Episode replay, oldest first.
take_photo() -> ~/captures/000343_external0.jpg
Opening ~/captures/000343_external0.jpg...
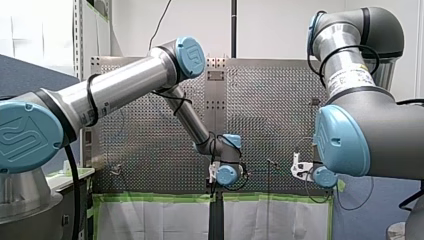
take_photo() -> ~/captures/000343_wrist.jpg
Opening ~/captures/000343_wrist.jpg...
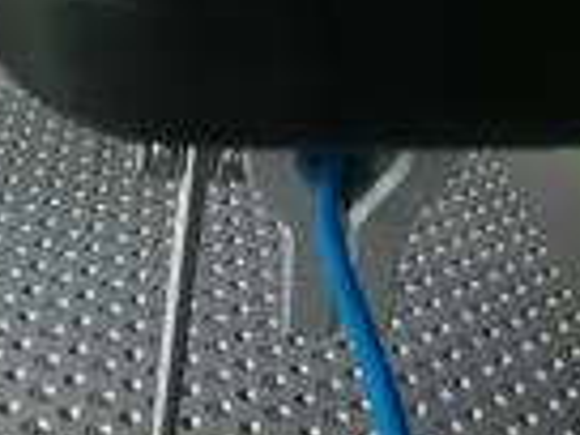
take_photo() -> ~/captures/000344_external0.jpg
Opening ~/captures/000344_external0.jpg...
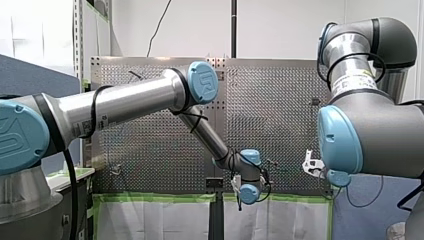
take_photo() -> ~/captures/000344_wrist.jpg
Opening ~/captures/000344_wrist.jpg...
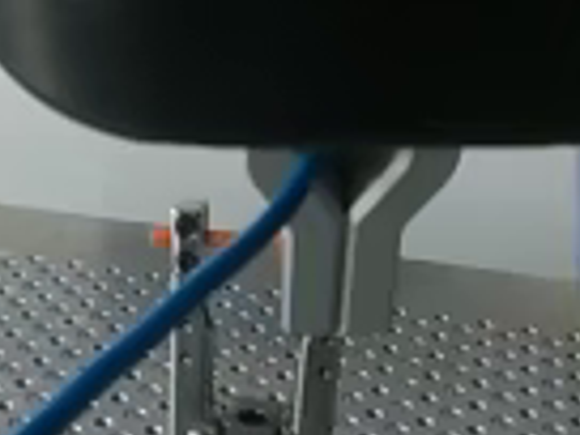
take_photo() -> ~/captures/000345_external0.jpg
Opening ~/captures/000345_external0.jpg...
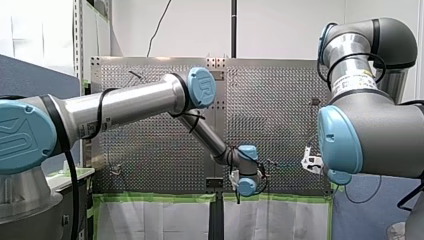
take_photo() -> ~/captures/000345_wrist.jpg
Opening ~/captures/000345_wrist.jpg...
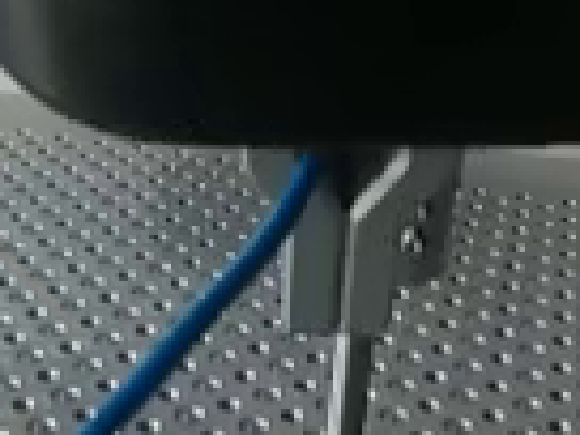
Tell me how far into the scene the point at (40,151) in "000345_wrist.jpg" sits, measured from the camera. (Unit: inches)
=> ~23.9 in
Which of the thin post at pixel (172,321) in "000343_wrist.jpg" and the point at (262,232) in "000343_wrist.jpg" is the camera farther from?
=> the point at (262,232) in "000343_wrist.jpg"
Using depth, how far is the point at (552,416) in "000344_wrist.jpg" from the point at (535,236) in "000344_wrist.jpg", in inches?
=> ~21.7 in
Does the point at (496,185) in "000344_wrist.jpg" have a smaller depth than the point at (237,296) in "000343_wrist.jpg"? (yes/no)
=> no
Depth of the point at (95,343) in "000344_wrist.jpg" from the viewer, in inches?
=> ~21.8 in
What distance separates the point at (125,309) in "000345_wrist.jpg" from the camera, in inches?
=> ~18.0 in
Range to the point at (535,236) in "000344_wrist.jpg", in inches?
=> ~41.9 in
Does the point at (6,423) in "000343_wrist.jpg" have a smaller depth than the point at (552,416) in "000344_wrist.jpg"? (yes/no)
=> yes
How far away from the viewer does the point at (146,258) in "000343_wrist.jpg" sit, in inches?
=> ~20.8 in
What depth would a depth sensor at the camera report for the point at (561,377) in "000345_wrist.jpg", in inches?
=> ~17.0 in
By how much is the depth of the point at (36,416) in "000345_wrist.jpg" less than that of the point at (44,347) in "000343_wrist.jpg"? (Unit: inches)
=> 2.6 in
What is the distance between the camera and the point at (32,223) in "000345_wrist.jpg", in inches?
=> ~20.6 in
